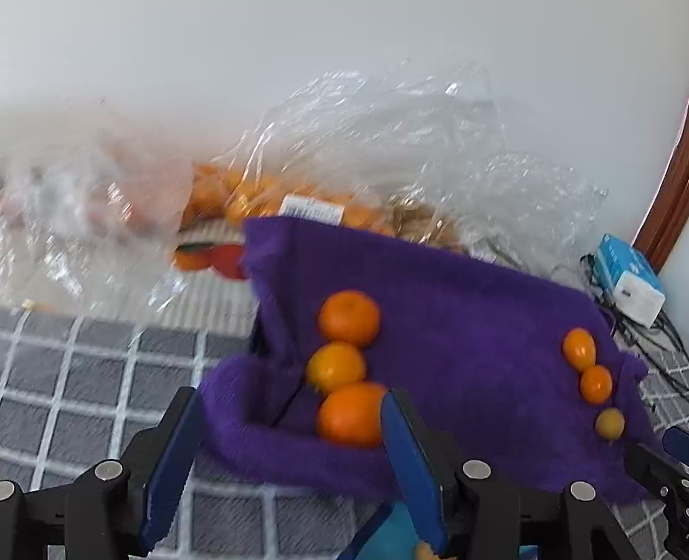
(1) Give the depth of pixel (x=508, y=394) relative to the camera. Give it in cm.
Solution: Roughly 26.3 cm
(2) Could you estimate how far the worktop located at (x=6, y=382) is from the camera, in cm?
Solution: Roughly 15.8 cm
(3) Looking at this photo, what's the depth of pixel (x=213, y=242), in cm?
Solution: Roughly 32.7 cm
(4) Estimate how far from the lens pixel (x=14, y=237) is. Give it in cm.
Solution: Roughly 20.0 cm
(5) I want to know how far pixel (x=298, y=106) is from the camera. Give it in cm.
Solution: Roughly 34.2 cm
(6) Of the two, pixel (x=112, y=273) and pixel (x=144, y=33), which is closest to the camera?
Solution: Pixel (x=112, y=273)
